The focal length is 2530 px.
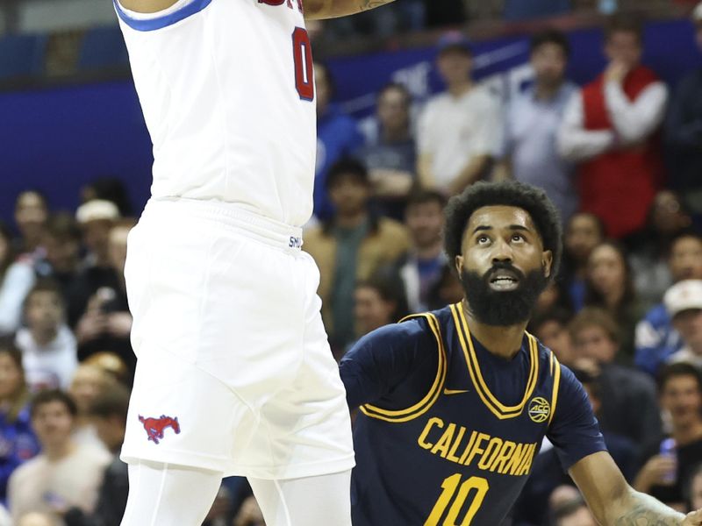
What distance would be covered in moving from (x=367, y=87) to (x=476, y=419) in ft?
35.4

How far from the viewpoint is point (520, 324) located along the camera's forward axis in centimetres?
806

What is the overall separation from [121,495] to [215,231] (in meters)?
7.46

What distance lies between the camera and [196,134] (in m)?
6.20

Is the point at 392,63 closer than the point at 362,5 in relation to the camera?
No

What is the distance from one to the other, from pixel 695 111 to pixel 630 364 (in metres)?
2.32

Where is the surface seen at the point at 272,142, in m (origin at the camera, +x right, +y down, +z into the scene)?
(-0.19, -0.30, 6.24)

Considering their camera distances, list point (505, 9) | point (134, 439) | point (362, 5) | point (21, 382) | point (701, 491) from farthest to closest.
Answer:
point (505, 9), point (21, 382), point (701, 491), point (362, 5), point (134, 439)

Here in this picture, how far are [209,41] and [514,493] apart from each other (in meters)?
2.75

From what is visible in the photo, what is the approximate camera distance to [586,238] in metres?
15.8

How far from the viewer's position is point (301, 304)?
6.28 meters

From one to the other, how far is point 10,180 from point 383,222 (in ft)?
18.8

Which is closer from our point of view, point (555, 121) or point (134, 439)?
point (134, 439)

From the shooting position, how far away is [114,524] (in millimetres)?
13266

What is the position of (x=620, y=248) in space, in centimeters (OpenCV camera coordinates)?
(160, -9, 1502)

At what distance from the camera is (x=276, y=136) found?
20.5ft

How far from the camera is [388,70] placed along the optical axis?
18.7 metres

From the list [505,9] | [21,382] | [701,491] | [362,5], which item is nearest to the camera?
[362,5]

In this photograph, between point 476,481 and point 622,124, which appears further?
point 622,124

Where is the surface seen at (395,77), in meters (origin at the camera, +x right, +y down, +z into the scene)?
(0.33, -1.37, 18.69)

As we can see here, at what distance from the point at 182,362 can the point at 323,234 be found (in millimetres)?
10917

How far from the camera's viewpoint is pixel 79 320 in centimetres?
1805

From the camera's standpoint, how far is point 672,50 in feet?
56.2
